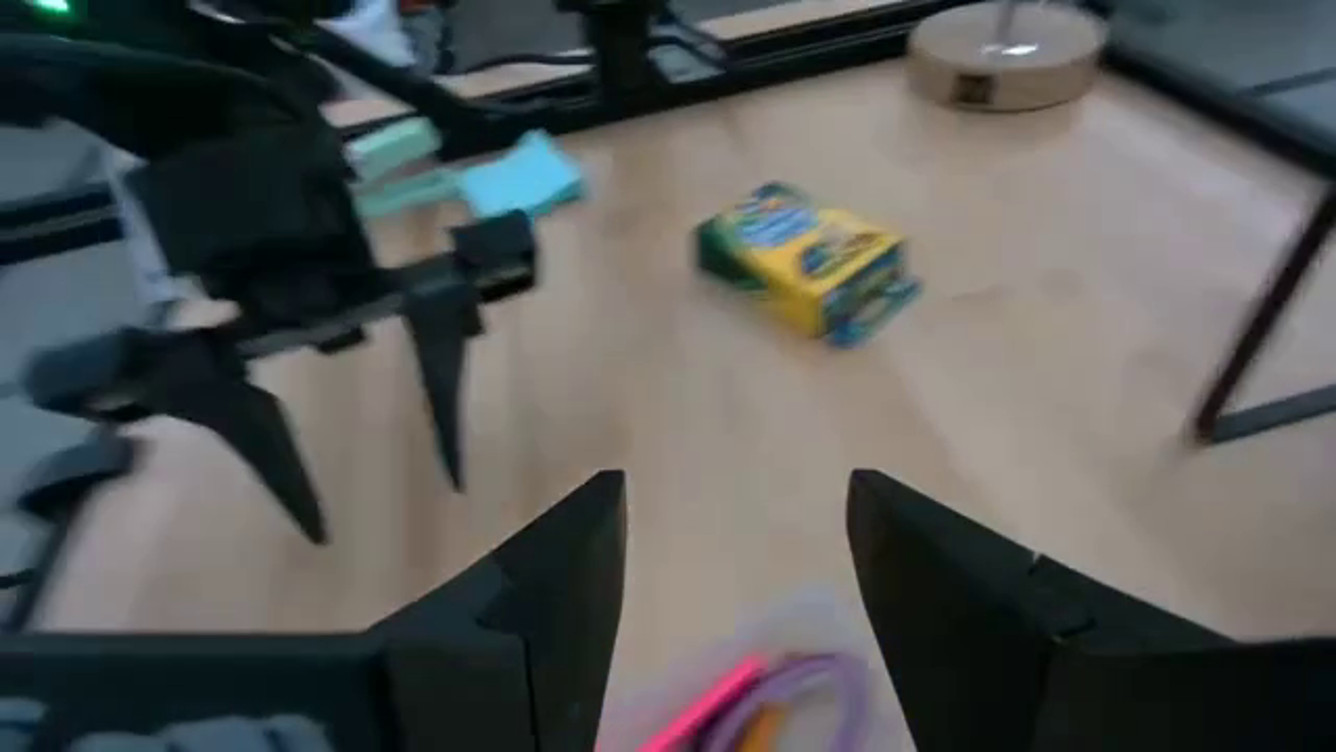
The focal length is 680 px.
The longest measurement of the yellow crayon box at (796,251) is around 119 millimeters.
